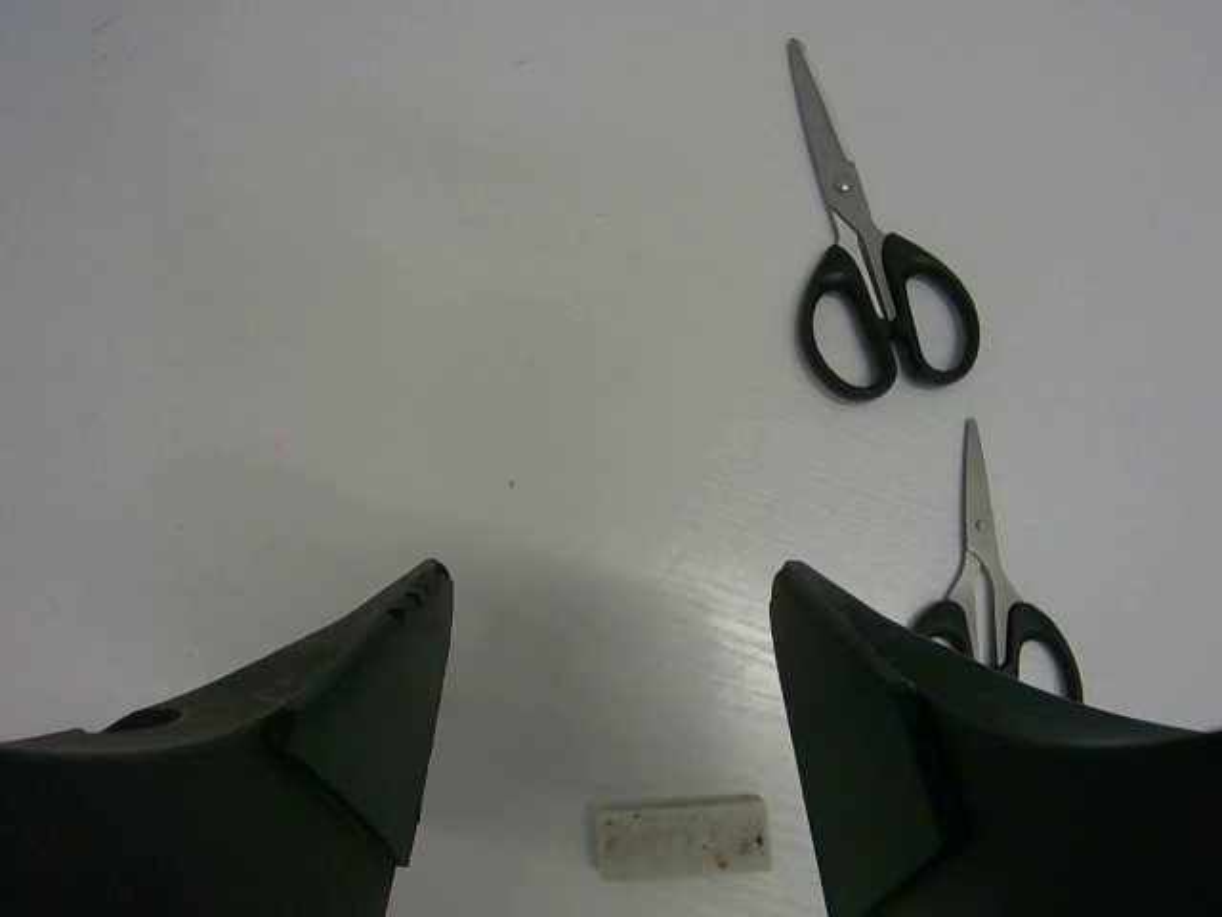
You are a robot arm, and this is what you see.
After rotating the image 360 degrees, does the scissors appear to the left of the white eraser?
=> No
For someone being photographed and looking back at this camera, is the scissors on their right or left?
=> Left
